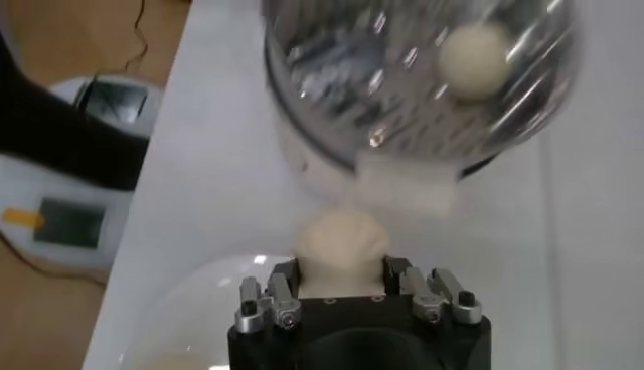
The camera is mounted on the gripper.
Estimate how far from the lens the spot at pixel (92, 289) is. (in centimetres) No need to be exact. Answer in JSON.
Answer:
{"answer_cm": 106}
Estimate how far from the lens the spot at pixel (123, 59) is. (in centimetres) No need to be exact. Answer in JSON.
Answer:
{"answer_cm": 124}
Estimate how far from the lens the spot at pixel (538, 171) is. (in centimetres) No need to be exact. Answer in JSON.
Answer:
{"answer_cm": 53}
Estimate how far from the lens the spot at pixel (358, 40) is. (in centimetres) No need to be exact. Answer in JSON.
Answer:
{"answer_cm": 37}
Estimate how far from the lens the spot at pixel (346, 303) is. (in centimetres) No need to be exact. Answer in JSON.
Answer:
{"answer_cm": 16}
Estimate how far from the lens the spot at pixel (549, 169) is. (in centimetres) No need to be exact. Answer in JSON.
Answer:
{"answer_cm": 53}
